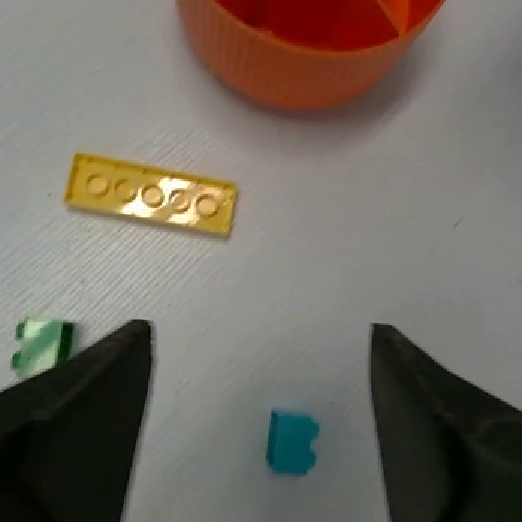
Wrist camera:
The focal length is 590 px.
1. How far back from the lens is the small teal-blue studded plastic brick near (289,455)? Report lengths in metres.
0.32 m
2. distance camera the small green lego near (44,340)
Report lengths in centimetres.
30 cm
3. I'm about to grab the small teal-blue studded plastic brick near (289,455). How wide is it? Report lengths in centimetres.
2 cm
